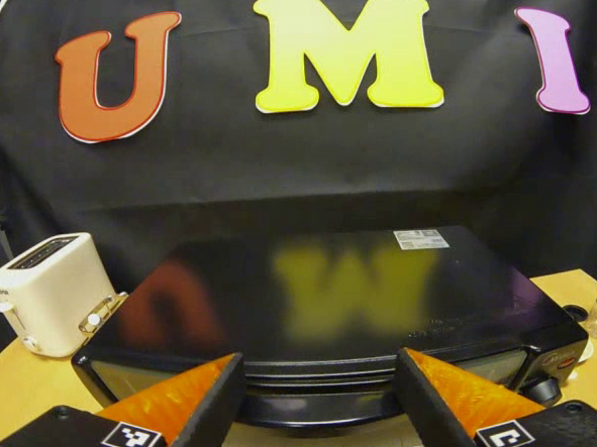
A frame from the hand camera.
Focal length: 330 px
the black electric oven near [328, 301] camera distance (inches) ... 8.0
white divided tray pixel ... Can't see any white divided tray
